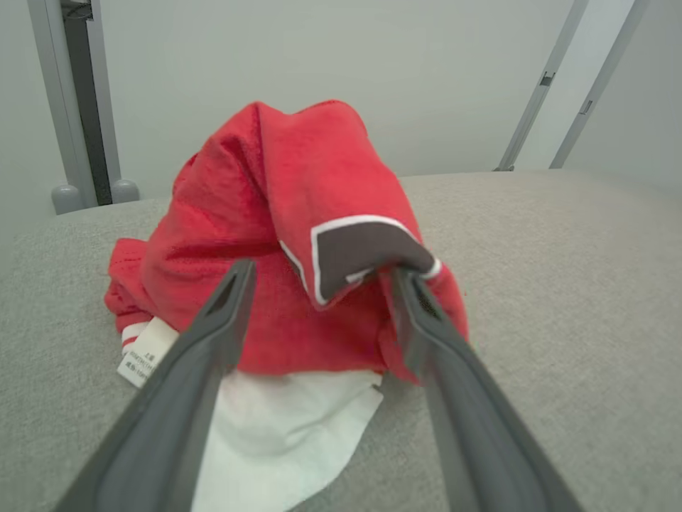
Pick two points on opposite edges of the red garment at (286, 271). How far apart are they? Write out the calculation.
Actual size ≈ 11.0 cm
Edge pixels: (283, 373), (293, 114)
Size in pixels = sqrt((293 - 283)^2 + (373 - 114)^2) = 259 px
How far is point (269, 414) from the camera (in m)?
0.139
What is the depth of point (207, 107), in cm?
57.0
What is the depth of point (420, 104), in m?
0.809
